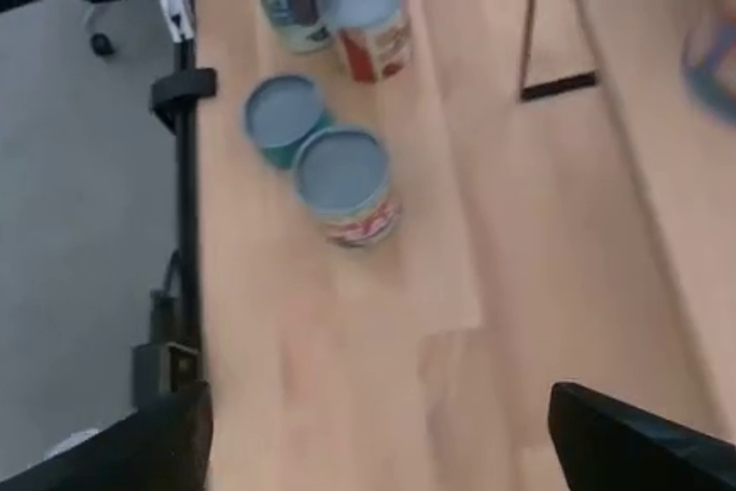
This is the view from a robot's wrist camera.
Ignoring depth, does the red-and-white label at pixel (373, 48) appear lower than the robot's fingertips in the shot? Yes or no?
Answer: no
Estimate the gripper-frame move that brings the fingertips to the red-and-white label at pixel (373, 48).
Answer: 1.4 cm right, then 9.3 cm up, then 33.5 cm forward
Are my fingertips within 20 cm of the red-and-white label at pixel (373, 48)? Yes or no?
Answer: no
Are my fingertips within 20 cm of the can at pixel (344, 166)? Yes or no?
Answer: no
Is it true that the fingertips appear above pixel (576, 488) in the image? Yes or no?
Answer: yes
